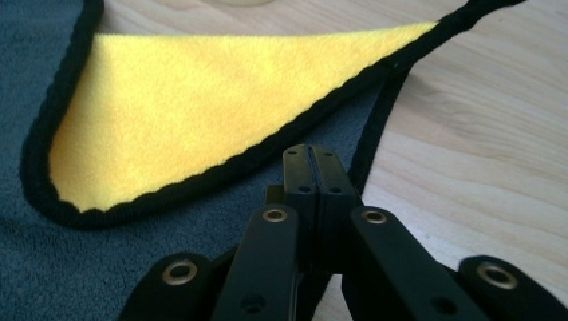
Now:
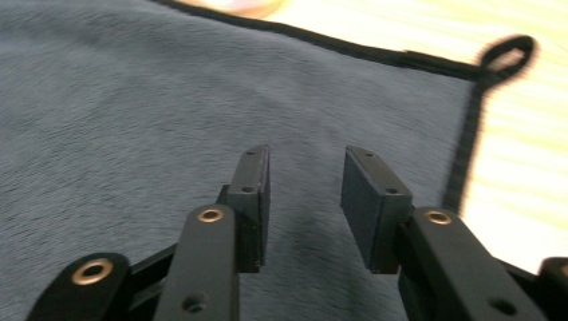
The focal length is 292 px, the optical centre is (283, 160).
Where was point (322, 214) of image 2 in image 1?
hidden
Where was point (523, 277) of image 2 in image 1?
on the gripper
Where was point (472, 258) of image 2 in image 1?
on the gripper
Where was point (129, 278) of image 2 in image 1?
on the gripper
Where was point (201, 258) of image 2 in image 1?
on the gripper
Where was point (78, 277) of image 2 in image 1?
on the gripper
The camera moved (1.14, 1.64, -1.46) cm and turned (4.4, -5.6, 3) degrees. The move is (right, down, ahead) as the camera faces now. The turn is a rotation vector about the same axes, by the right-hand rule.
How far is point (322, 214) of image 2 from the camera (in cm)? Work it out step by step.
In image 1: hidden, so can't triangulate
Depth by eye ≈ 13.1 cm
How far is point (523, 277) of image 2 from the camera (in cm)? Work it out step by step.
In image 1: it moves with the camera, so can't triangulate
Depth by eye ≈ 6.1 cm
